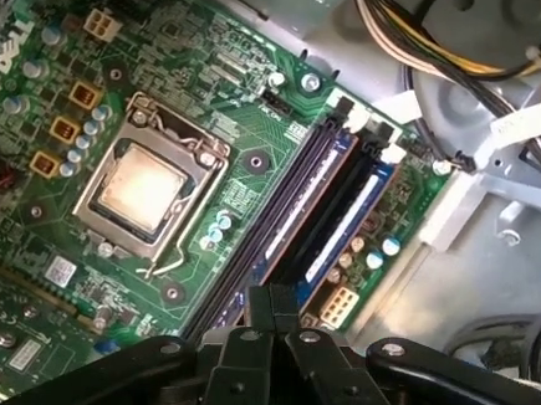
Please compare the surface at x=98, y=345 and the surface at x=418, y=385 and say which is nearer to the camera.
The surface at x=418, y=385
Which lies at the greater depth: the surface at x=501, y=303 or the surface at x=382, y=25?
The surface at x=501, y=303
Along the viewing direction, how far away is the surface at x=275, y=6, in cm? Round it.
19 cm
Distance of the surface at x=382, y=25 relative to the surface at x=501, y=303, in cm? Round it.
16 cm
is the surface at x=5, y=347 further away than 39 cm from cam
No
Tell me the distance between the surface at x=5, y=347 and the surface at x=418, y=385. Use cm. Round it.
15 cm
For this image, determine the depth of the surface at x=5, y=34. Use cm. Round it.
21 cm
